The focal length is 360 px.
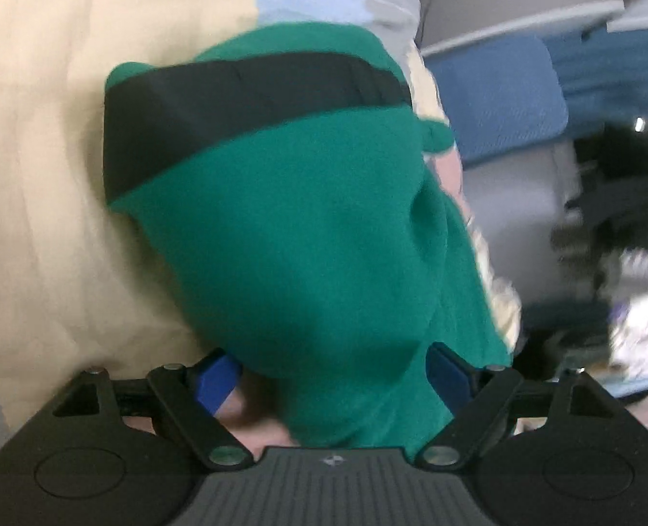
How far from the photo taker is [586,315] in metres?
2.00

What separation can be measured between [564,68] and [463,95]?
1.03m

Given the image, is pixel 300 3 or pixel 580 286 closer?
pixel 300 3

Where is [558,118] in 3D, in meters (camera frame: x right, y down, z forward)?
(0.839, -0.528, 1.025)

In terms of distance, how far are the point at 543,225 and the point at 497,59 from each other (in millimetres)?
1365

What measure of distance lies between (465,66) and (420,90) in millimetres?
739

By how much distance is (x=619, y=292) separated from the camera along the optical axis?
1147 mm

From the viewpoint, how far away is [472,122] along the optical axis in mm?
1155

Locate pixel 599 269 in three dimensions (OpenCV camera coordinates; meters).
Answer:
(1.433, 0.029, 1.483)

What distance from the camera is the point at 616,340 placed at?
1111 mm

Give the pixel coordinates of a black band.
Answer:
(238, 105)

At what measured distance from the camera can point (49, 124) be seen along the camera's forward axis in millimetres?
111

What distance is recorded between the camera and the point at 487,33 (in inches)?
38.55

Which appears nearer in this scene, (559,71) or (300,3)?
(300,3)

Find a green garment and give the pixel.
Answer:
(296,231)

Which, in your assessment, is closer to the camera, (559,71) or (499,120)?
(499,120)

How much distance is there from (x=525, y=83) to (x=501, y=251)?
56.08 inches

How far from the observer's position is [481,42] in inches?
40.25

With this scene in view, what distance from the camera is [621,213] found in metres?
0.99

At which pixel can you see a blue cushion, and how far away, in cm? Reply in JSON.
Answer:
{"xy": [494, 101], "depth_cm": 108.8}
